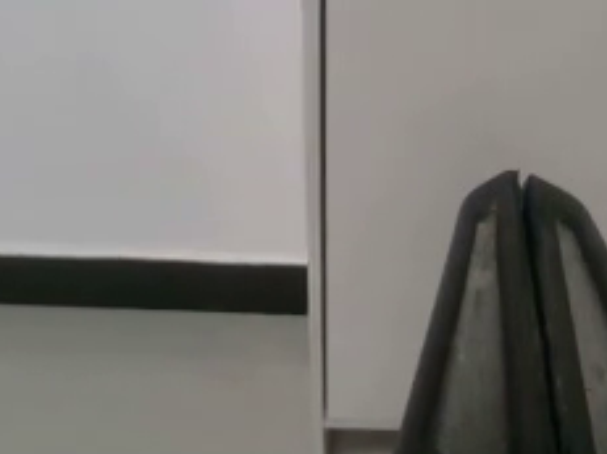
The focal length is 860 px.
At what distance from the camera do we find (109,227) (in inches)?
38.48

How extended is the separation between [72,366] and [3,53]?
1.114ft

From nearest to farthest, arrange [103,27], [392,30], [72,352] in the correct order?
[392,30], [103,27], [72,352]

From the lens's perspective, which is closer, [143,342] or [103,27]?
[103,27]

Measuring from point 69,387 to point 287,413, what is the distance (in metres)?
0.234

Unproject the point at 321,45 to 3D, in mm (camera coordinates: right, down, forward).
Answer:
(11, -102, 492)

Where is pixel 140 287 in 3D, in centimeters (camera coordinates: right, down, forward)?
(-18.0, 6.9, 102.0)

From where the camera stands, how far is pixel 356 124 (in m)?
0.524

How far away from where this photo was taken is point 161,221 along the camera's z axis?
0.966m

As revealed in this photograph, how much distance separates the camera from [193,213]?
0.957 meters

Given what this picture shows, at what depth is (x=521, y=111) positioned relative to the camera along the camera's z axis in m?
0.516

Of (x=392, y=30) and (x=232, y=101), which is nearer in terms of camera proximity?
(x=392, y=30)

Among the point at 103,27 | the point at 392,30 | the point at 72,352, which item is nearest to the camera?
the point at 392,30

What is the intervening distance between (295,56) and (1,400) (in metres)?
0.479

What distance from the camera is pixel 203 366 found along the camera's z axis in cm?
97.8

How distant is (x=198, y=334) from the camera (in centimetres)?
101.2

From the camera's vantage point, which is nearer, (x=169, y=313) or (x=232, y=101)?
(x=232, y=101)

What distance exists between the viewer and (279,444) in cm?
90.2

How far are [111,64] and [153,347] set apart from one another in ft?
1.067

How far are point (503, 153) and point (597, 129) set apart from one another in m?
0.062

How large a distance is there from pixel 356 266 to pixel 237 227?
1.239ft

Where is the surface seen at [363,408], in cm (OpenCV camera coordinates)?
(5.0, 14.8, 70.4)

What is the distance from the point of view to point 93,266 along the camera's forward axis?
1.005 metres
